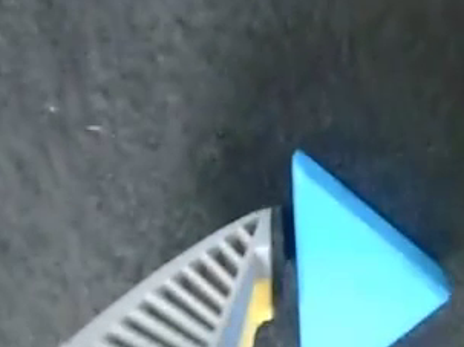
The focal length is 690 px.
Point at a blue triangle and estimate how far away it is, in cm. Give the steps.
Position in the image: (352, 277)
Endpoints: (296, 278), (442, 271)
Span in pixels = √((442 - 296)² + (278 - 271)²) = 146 px
Physical span ≈ 2.4 cm
Depth = focal length · physical span / span in pixels = 690 · 2.4 / 146 = 11.3 cm
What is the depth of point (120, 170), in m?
0.107
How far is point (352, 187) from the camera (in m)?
0.110
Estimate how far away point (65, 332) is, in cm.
11.9
